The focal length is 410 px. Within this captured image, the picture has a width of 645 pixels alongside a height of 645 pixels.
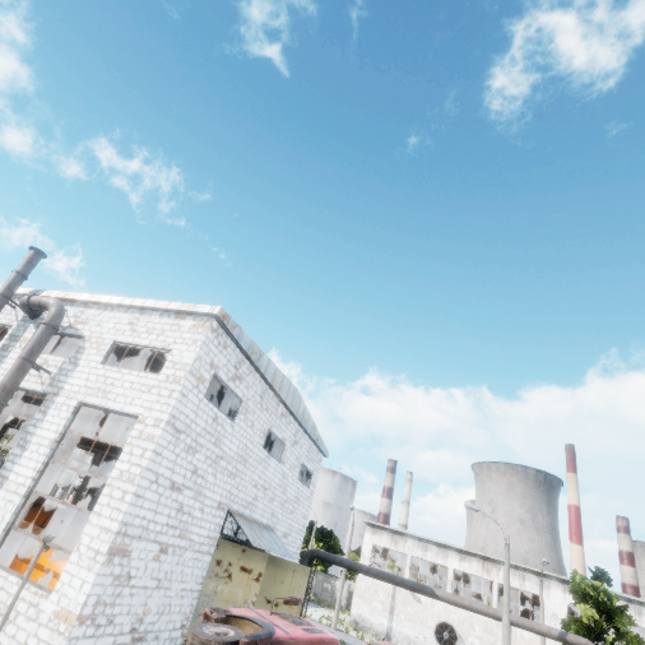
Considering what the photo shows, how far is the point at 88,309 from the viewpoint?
1696 centimetres

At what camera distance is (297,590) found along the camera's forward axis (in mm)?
21880

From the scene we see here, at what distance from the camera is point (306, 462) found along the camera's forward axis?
26936 millimetres

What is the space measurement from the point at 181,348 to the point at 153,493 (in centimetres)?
481

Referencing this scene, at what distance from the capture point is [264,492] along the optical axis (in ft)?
69.4

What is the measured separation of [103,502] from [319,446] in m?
17.5

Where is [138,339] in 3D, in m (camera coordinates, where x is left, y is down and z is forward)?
(7.19, 0.68, 15.35)

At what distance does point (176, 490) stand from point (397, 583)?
20238mm

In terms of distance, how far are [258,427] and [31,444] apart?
922 cm

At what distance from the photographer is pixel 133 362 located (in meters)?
23.3

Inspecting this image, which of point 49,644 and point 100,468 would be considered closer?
point 49,644

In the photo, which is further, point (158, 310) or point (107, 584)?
point (158, 310)

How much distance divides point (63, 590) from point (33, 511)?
2171 centimetres

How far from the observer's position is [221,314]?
593 inches

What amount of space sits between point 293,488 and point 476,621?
29.5 metres

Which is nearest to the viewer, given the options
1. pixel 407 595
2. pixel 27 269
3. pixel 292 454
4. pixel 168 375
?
pixel 168 375

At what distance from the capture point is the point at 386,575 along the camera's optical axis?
28.3m

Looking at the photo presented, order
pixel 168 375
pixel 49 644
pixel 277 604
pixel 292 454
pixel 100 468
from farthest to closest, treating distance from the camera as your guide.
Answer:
pixel 100 468 > pixel 292 454 > pixel 277 604 > pixel 168 375 > pixel 49 644

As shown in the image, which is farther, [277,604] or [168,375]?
[277,604]

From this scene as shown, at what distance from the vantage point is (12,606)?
8.84 metres

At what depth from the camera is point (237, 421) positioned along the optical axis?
58.2ft

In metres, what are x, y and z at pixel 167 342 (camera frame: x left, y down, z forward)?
(5.87, 0.75, 14.95)

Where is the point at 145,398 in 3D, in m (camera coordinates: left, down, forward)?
(6.15, 2.62, 13.82)
